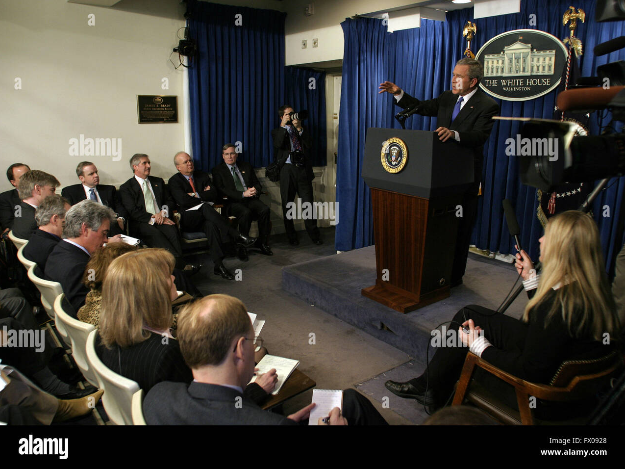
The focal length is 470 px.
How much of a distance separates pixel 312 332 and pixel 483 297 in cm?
121

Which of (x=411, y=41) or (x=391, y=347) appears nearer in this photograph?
(x=391, y=347)

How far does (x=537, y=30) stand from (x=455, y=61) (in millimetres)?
738

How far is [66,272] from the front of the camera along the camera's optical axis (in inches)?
95.4

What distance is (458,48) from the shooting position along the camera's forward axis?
4242 mm

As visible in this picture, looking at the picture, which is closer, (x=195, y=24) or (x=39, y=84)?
(x=39, y=84)

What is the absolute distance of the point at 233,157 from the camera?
532cm

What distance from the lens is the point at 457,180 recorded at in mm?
2812

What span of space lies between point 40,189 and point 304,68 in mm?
3628

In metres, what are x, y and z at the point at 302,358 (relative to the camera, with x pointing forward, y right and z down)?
(2.99, -0.06, 0.78)

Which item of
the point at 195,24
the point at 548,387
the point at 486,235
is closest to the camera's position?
the point at 548,387

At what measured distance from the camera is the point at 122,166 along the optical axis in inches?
194

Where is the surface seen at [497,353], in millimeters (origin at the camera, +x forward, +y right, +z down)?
(1855, 726, 466)

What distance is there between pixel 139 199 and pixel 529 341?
3901 millimetres

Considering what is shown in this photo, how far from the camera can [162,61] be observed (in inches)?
200

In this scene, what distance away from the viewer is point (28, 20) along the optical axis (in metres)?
4.27

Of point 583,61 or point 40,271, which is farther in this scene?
point 583,61

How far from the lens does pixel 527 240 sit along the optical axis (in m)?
4.01

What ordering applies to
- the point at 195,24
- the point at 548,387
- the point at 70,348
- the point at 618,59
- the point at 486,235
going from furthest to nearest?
the point at 195,24 > the point at 486,235 > the point at 618,59 > the point at 70,348 > the point at 548,387

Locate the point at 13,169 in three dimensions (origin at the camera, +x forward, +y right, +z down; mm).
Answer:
(4060, -2559, -552)

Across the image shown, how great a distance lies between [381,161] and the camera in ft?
9.53

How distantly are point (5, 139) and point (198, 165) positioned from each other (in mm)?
1861
